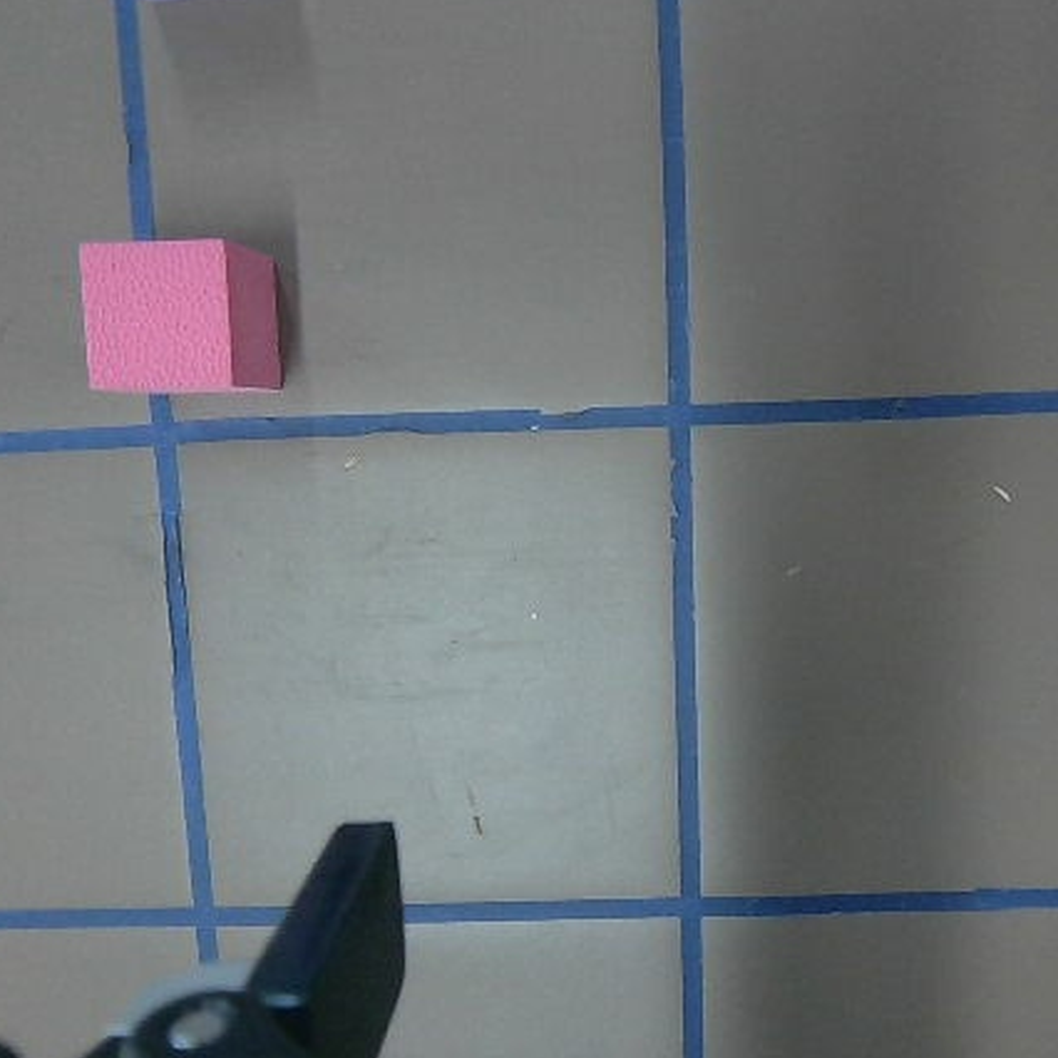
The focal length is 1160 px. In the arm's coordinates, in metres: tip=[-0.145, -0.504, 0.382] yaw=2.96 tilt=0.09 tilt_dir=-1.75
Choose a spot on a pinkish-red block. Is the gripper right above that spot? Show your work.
Pinkish-red block: pixel (182, 314)
Spot straight below the gripper: (708, 541)
Gap right in the image ≈ -0.213 m
Gap up in the image ≈ 0.101 m
Image right, in the arm's axes = (cos(yaw), sin(yaw)) = (cos(2.96), sin(2.96)) = (-0.984, 0.181)
Image up, in the arm's axes = (-sin(yaw), cos(yaw)) = (-0.181, -0.984)
Move = gap right × image right + gap up × image up = -0.213 × (-0.984, 0.181) + 0.101 × (-0.181, -0.984) = (0.191, -0.138) m
Target = tip + move = (-0.145, -0.504) + (0.191, -0.138) = (0.046, -0.642) m
Length of the move = √(0.191² + (-0.138)²) = 0.236 m
Lined up (within 0.02 m)? 0.236 ≥ 0.02, so no
